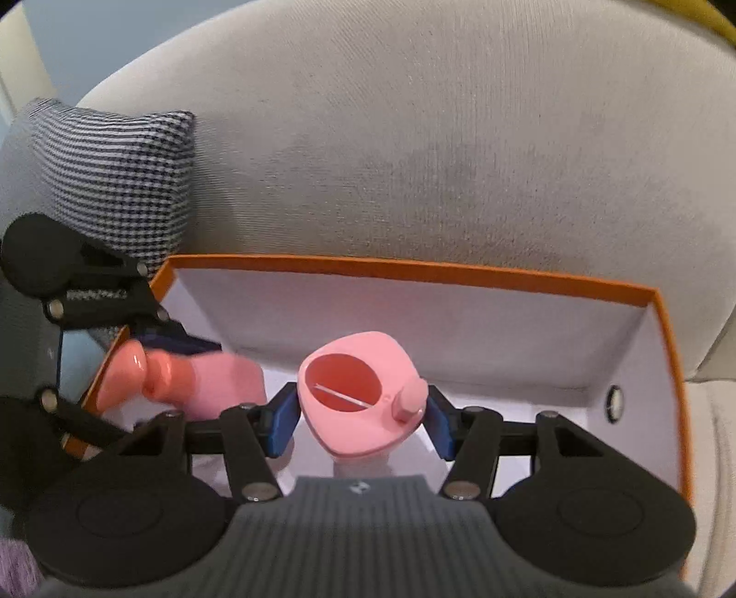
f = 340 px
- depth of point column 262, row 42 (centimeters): 18
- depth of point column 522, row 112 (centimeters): 17
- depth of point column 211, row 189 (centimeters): 26
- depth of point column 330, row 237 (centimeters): 26
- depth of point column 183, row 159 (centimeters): 22
